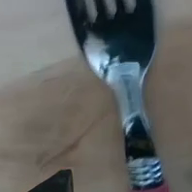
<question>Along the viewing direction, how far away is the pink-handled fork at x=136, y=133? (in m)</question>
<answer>It's roughly 0.103 m from the lens.</answer>
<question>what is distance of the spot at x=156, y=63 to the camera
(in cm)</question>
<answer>It's 10.3 cm away.</answer>
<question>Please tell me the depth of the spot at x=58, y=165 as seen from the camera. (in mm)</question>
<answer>It's 113 mm away.</answer>
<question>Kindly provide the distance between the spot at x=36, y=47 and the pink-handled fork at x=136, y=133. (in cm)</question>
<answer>Around 4.4 cm, point to point.</answer>
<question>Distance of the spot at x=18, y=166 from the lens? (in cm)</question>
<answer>Roughly 11.5 cm.</answer>
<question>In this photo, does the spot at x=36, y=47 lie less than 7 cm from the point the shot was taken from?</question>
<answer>No.</answer>
